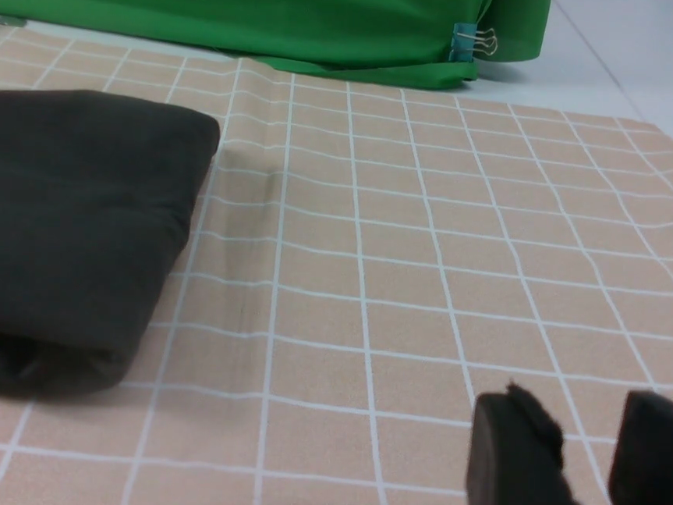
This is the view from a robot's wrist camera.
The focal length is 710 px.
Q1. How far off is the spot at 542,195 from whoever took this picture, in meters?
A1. 0.508

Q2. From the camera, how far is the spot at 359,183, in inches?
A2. 19.3

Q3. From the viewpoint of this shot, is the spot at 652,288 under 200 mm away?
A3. no

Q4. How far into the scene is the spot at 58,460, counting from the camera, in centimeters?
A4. 26.2

